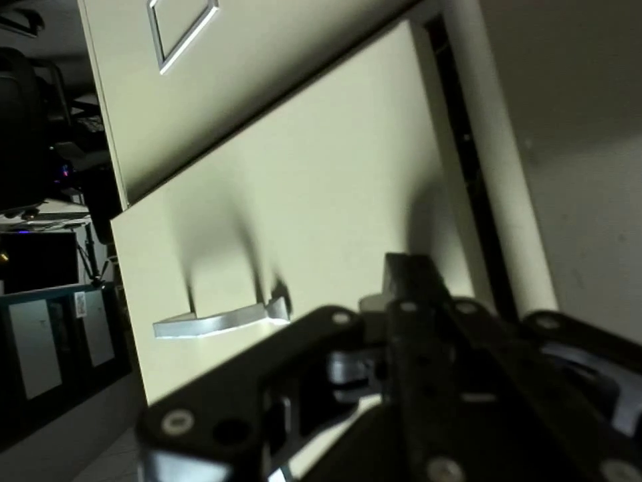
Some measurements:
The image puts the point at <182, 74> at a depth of 0.330 m.
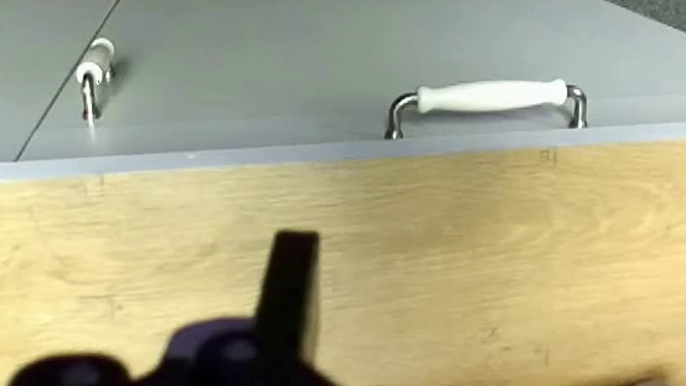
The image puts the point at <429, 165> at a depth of 0.488 m.
